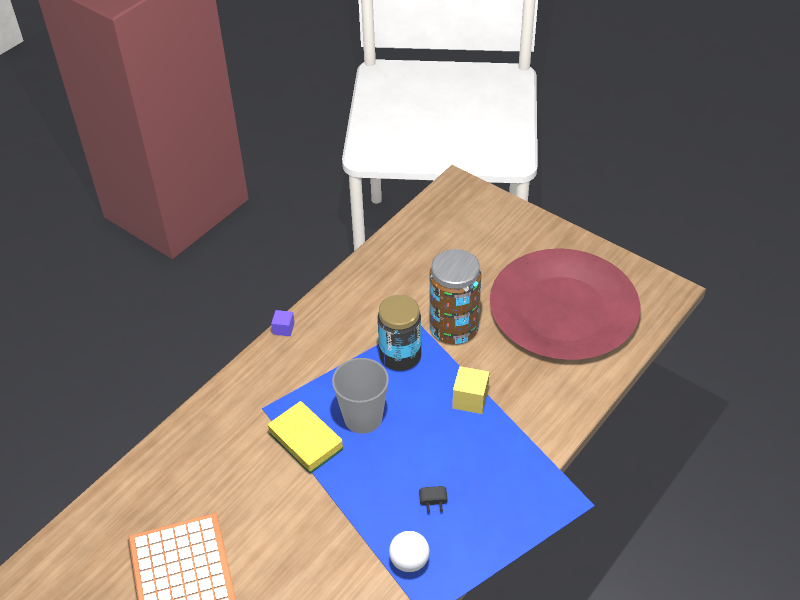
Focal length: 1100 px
1. Guess how far the cube located at x=470, y=390 is from the lens. I need it in m. Return JSON.
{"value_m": 1.70}
2. Where along the depth axis is the plate located at x=565, y=304, counting from the camera (m)? Return JSON.
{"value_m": 1.88}
3. Not the pixel distance, the real one: how far is the plate located at x=565, y=304 from the cup located at x=361, y=387 (m)? Return JSON.
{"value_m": 0.40}
4. is the camera less than 1 metre away from the cup located at x=361, y=387
Return JSON.
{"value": false}
